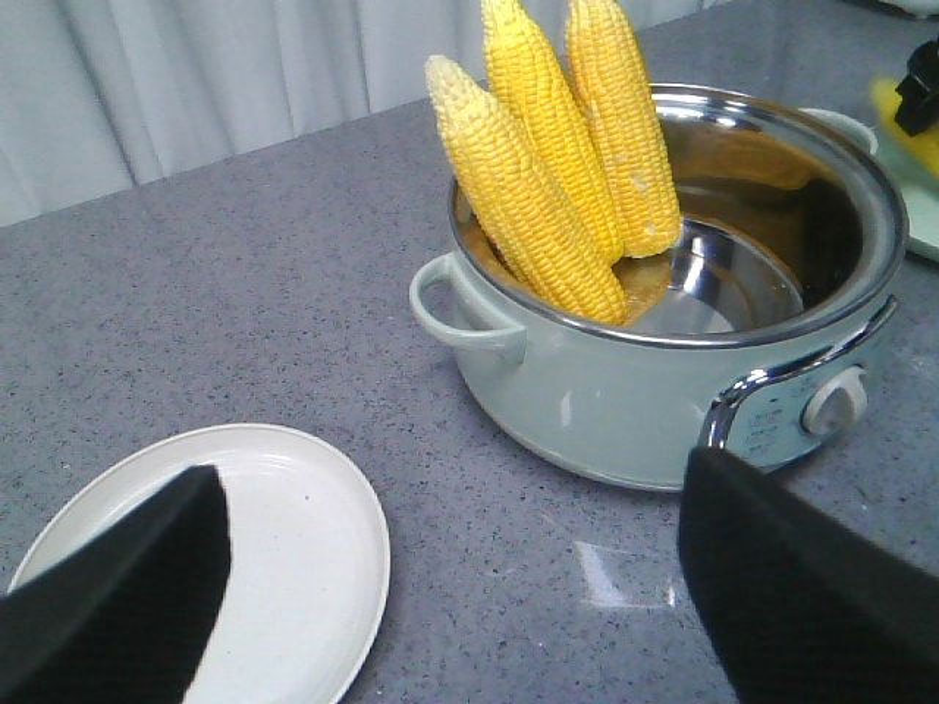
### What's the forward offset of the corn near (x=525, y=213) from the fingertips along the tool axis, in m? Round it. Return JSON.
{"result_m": 0.27}

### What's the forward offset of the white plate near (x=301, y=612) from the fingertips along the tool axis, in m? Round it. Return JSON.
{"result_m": 0.19}

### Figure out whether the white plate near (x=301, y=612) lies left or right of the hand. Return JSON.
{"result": "left"}

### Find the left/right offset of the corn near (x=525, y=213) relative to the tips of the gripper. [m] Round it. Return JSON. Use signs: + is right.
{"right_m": 0.04}

